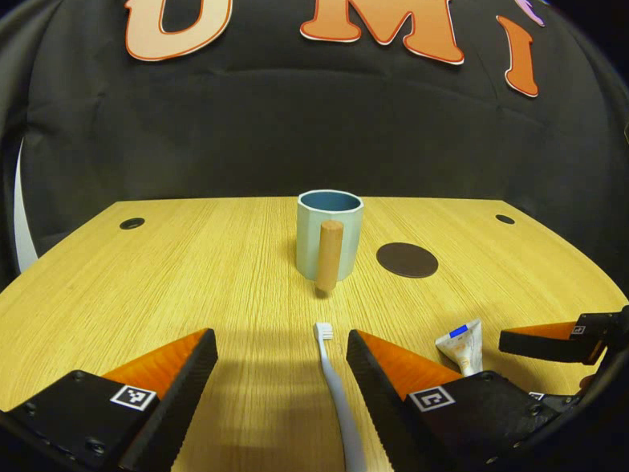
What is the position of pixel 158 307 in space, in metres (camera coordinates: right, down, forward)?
(-0.184, 0.101, 0.257)

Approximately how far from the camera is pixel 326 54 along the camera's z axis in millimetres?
390

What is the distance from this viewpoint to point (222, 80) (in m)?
0.407

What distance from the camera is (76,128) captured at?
1.210 feet

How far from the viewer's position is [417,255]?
0.389 meters

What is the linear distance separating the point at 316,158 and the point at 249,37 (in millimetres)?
339

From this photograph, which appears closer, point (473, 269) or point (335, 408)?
point (335, 408)

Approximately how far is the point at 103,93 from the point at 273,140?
454mm

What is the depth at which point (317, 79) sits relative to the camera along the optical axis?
1.397 feet

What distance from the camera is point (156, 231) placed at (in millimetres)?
419

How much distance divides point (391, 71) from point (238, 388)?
2.060ft

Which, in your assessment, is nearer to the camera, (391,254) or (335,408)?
(335,408)

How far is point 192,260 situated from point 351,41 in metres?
0.550

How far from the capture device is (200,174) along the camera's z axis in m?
0.537

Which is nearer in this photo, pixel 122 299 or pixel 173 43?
pixel 122 299

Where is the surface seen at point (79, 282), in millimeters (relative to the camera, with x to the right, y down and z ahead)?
(-347, 87, 258)

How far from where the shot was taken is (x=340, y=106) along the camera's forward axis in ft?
1.538

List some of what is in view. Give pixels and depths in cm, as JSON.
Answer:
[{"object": "tube", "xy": [462, 344], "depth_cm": 20.3}, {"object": "pale blue cup", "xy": [329, 232], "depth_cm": 24.2}, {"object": "dark round coaster", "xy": [407, 260], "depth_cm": 37.7}, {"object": "table", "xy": [180, 277], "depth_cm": 31.3}, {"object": "white toothbrush", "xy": [338, 393], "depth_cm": 18.3}]
